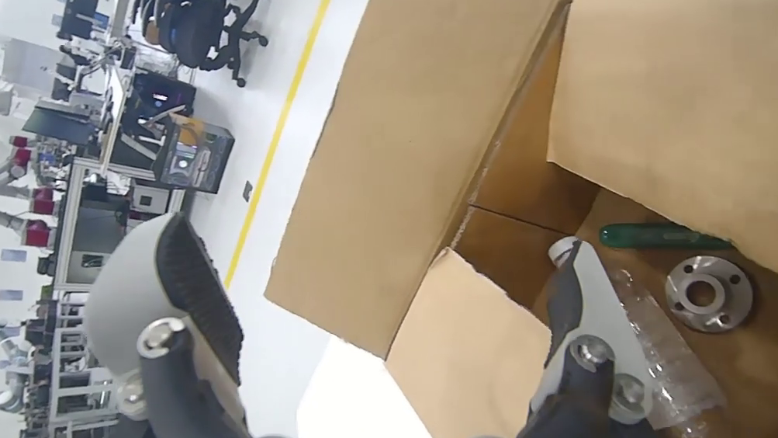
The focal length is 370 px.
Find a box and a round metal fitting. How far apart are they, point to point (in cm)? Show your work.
Box: at (471, 75), depth ~ 25.7 cm
Round metal fitting: at (709, 291), depth ~ 28.1 cm
Offset in the image plane ~ 25.1 cm
Depth offset = 28.1 - 25.7 = 2.4 cm
Distance = sqrt(offset in the image plane**2 + depth offset**2) = sqrt(25.1**2 + 2.4**2) = 25.2 cm
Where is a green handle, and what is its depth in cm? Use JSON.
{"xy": [626, 234], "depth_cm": 31.5}
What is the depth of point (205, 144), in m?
2.626
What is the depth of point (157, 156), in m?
2.586
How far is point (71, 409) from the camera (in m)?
3.939
